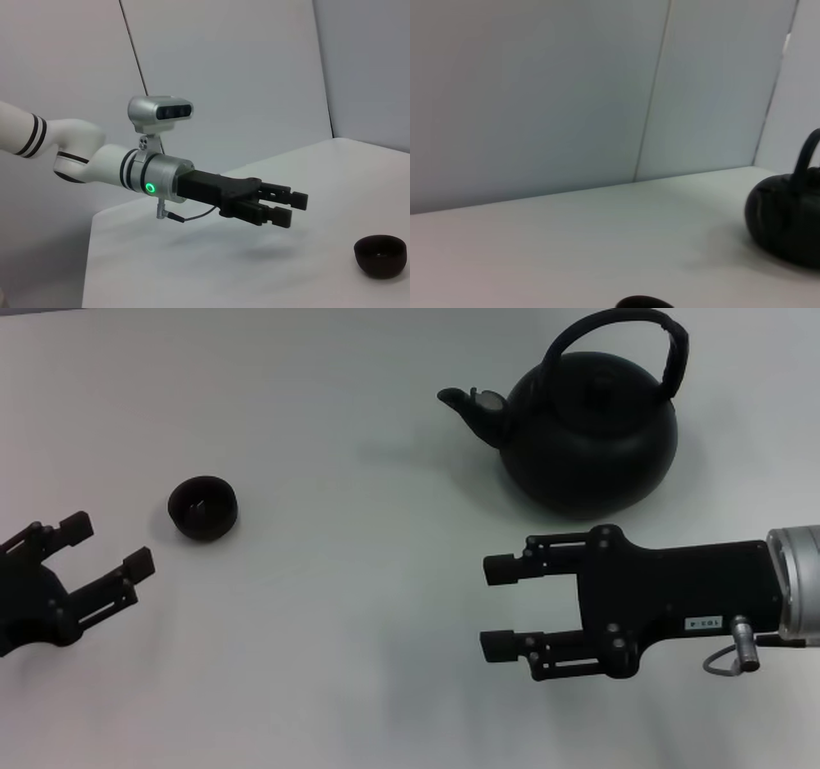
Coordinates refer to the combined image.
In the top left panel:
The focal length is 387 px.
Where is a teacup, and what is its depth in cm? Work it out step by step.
Pixel: (381, 256)
Edge pixels: (380, 235), (380, 279)
Apparent span = 279 - 235 = 44 px
True span ≈ 4.9 cm
Distance from the camera = focal length × true span / apparent span = 387 × 4.9 / 44 = 43.1 cm
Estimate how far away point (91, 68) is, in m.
0.740
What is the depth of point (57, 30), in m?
0.708
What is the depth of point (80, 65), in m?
0.733
